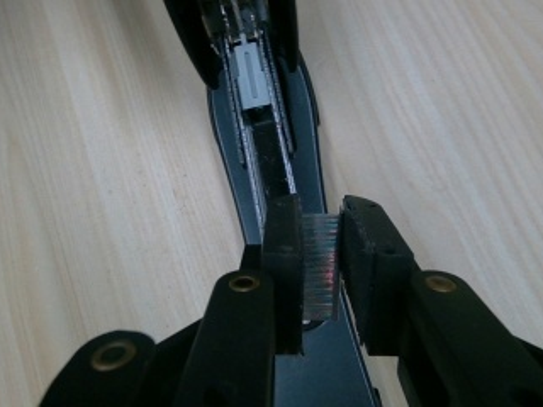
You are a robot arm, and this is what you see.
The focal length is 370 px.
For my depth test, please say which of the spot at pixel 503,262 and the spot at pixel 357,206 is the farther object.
the spot at pixel 503,262
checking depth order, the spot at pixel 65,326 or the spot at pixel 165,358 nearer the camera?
the spot at pixel 165,358
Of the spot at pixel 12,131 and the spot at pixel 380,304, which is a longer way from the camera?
the spot at pixel 12,131
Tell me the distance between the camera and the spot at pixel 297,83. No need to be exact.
7 inches
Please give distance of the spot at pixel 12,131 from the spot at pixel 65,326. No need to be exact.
4 inches
